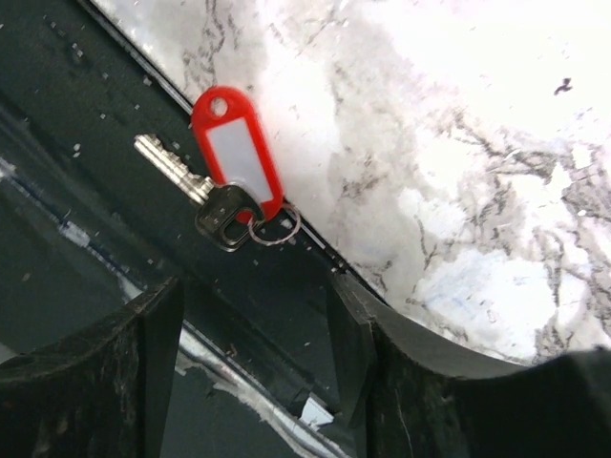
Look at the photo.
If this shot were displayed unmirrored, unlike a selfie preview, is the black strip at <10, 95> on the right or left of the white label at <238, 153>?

Left

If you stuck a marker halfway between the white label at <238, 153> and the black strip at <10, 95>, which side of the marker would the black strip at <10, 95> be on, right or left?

Left

